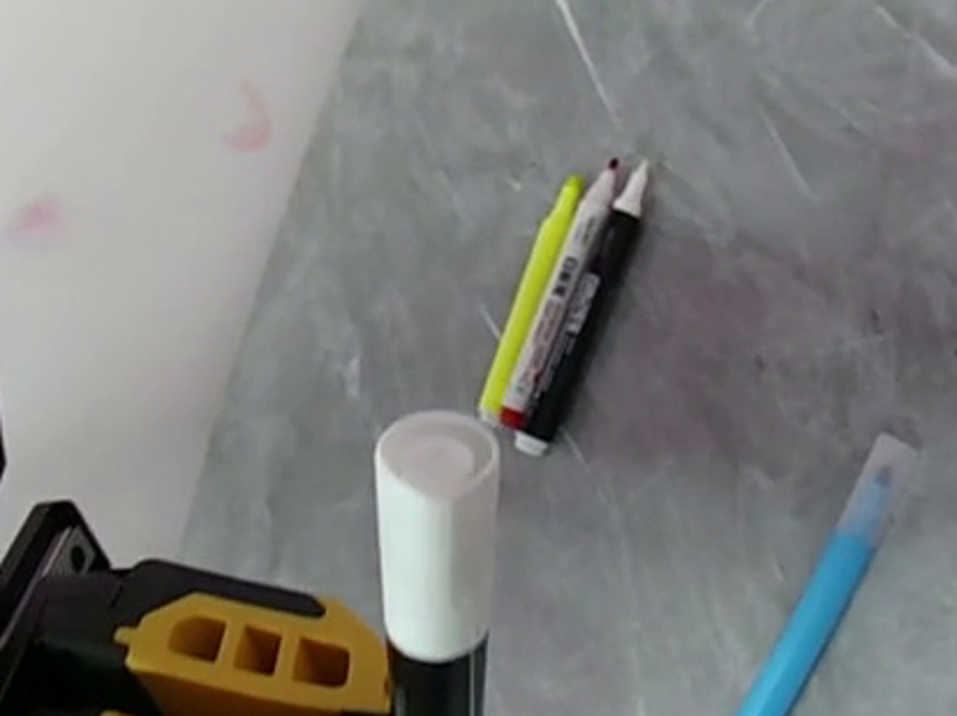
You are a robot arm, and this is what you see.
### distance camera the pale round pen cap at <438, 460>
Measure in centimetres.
11.6 centimetres

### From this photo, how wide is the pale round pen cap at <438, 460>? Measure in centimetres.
1.4 centimetres

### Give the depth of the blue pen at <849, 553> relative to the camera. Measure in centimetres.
30.3 centimetres

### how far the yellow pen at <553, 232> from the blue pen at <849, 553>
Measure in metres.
0.216 metres

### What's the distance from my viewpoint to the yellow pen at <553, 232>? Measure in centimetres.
45.2 centimetres

